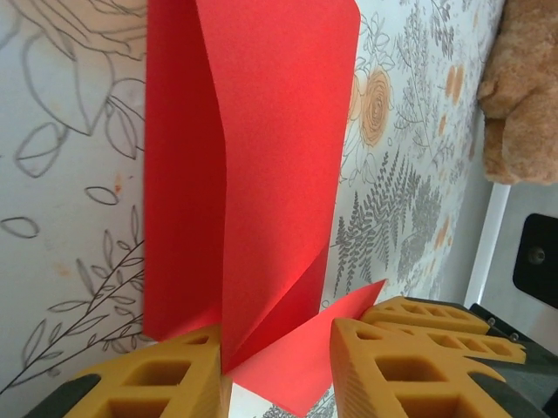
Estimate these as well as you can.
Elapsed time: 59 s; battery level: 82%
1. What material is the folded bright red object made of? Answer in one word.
Paper
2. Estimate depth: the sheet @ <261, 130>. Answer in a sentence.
Seen from the camera, the sheet @ <261, 130> lies at a depth of 9.5 cm.
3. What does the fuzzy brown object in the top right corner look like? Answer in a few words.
A plush toy
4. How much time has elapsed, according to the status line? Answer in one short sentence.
The elapsed time is 59 seconds.
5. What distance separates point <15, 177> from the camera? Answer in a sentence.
In this image, the depth of point <15, 177> is roughly 5.9 cm.
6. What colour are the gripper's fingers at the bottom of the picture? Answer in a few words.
Yellow-orange
